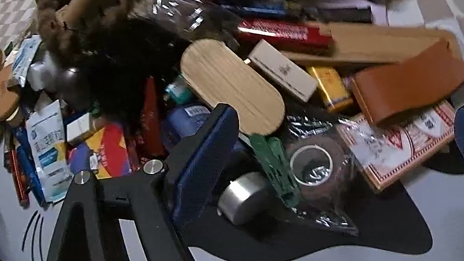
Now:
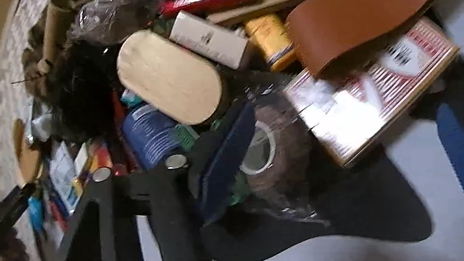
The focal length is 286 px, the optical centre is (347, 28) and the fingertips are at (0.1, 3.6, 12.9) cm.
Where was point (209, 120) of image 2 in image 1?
[268, 136]
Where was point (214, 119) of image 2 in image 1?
[272, 136]
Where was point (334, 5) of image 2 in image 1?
[392, 77]
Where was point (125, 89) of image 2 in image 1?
[175, 82]
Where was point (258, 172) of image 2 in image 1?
[313, 184]
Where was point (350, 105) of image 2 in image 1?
[390, 149]
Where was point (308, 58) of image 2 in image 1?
[370, 110]
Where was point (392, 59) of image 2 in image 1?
[423, 123]
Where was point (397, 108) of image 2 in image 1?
[420, 158]
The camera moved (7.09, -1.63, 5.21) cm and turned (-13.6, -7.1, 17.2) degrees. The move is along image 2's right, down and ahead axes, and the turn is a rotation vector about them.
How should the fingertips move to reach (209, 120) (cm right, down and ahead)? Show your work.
Match in image 1: (268, 136)
Lens distortion: too large to triangulate
Depth ~ 15.6 cm
Right of the camera ~ -8.6 cm
Down from the camera ~ 5.7 cm
Offset = (right, down, depth) - fingertips = (-8.6, 5.7, 15.6) - (0.1, 3.6, 12.9) = (-8.7, 2.1, 2.7) cm
Would closing now pinch that exact spot? no
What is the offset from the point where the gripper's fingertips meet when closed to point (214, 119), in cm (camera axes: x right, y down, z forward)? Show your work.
Match in image 1: (272, 136)
Lens distortion: too large to triangulate
Depth ~ 15.8 cm
Right of the camera ~ -8.3 cm
Down from the camera ~ 5.6 cm
Offset = (right, down, depth) - fingertips = (-8.3, 5.6, 15.8) - (0.1, 3.6, 12.9) = (-8.4, 2.0, 2.9) cm
Would closing now pinch that exact spot? no
